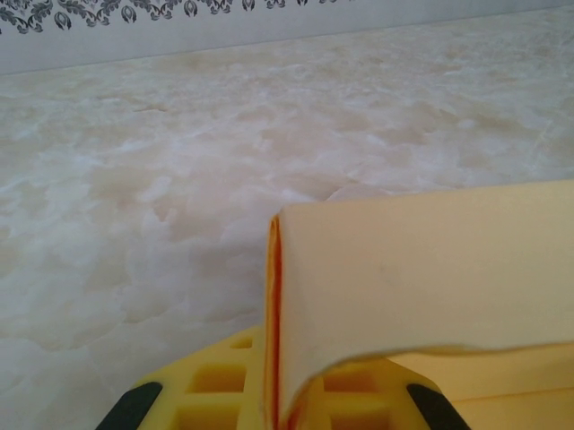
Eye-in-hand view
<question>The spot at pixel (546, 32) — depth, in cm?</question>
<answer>41.2 centimeters</answer>
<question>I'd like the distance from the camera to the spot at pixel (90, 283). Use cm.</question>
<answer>17.6 centimeters</answer>
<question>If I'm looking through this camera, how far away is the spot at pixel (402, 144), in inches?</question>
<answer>10.1 inches</answer>
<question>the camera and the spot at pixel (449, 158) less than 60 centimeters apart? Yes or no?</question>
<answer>Yes</answer>
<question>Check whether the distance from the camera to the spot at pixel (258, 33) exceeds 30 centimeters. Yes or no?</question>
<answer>Yes</answer>
